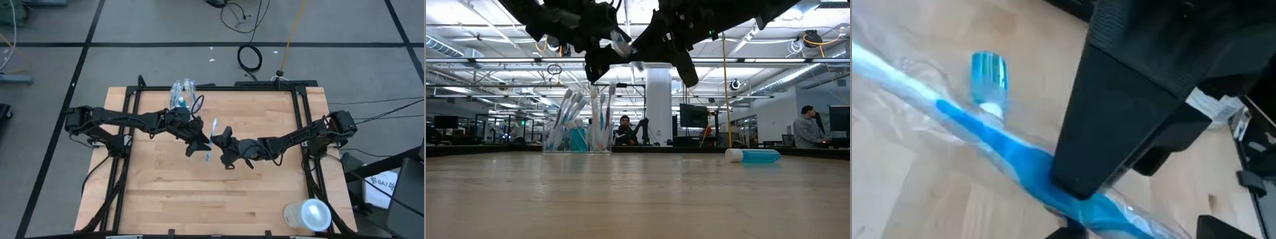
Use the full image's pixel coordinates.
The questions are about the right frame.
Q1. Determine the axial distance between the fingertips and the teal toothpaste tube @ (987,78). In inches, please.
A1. Around 9.6 inches

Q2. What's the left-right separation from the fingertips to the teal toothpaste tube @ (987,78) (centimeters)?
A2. 12.8 centimeters to the left

